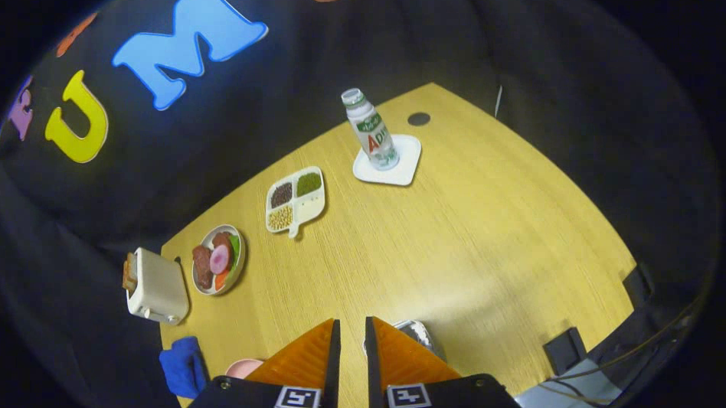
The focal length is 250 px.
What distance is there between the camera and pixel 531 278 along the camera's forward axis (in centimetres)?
30.5

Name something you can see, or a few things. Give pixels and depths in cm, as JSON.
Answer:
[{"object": "blue cloth", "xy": [184, 367], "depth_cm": 32.9}, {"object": "pink plate", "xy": [241, 367], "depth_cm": 33.7}, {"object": "bottle", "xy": [369, 131], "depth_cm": 45.1}, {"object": "yellow wooden table", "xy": [472, 246], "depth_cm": 37.6}, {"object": "white coaster", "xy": [398, 169], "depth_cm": 52.7}, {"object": "white toaster", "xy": [158, 288], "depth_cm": 44.6}]

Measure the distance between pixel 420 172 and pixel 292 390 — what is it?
49.3 cm

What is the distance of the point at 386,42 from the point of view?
526mm

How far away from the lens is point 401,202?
477 mm

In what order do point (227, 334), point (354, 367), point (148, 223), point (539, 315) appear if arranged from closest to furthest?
point (539, 315), point (354, 367), point (227, 334), point (148, 223)

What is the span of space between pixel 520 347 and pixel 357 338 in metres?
0.257

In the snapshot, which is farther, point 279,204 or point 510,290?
point 279,204

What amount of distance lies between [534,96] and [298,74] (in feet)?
2.271

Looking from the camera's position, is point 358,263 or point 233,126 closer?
point 358,263

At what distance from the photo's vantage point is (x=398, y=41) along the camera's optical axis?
0.532m

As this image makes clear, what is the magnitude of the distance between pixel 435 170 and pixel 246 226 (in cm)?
48.6

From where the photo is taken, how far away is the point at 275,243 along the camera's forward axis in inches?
20.81

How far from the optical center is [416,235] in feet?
1.389

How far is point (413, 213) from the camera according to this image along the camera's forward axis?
1.485 feet

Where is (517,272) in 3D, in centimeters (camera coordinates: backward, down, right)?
(-32.0, 11.5, 23.9)

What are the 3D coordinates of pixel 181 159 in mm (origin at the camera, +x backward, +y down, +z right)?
(-581, -163, -524)

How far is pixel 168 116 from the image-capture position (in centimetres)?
45.9
